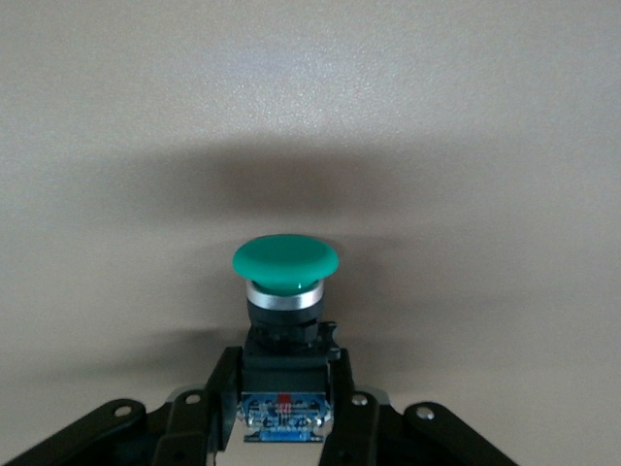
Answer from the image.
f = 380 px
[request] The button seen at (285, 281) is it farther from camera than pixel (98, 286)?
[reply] No
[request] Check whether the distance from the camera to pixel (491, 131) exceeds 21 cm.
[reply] No
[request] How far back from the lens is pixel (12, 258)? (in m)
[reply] Approx. 0.159 m
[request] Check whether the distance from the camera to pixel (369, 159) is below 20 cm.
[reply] Yes
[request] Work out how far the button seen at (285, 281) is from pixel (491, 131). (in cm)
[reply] Approx. 9.9 cm
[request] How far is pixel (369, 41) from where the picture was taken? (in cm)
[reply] Approx. 13.9 cm
